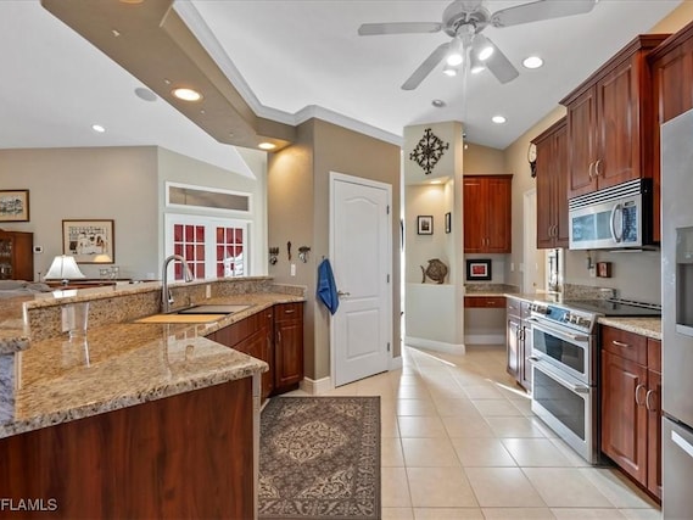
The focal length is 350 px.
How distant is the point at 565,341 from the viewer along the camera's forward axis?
233 cm

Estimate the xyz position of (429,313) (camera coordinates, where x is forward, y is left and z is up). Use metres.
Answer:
(4.97, -1.19, -0.76)

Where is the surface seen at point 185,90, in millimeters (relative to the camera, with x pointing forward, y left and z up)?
(2632, 1165, 1235)

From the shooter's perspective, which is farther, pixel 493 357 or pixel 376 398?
pixel 493 357

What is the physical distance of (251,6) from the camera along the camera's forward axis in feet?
8.83

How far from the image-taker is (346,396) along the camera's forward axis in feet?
10.8

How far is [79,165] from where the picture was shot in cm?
650

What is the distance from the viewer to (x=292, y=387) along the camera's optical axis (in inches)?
137

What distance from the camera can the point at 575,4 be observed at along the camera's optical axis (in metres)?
1.85

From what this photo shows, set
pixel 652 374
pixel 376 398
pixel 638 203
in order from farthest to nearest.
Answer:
1. pixel 376 398
2. pixel 638 203
3. pixel 652 374

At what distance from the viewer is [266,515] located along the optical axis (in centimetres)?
181

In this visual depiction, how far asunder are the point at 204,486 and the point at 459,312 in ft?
13.6

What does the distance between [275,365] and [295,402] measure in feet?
1.21

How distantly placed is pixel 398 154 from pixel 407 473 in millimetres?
3267

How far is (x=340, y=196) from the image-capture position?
11.7 feet

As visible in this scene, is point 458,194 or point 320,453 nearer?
point 320,453

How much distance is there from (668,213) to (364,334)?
2.82 metres

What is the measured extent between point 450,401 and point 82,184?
7.03 meters

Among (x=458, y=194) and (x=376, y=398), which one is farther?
(x=458, y=194)

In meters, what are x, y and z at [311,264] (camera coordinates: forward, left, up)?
(3.51, 0.34, -0.05)

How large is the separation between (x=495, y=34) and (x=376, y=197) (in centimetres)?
181

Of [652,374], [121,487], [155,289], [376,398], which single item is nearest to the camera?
[121,487]

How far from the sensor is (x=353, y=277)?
3705 mm
